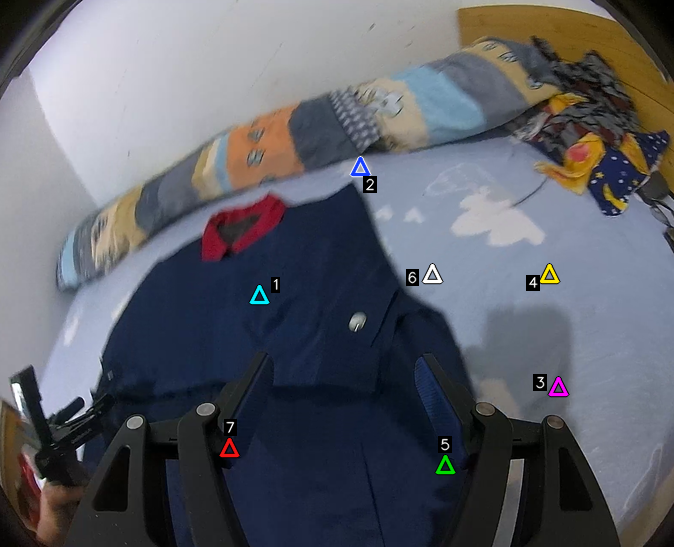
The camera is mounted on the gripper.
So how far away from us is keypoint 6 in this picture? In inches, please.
roughly 10.5 in
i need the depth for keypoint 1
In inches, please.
roughly 12.1 in
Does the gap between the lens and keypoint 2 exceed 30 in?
no
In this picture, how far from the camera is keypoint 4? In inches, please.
roughly 8.5 in
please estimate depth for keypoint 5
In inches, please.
roughly 5.5 in
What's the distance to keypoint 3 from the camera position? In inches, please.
roughly 5.8 in
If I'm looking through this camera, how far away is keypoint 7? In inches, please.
roughly 2.3 in
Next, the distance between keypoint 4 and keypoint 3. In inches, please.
roughly 4.9 in
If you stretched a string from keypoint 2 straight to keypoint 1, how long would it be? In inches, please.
roughly 12.5 in
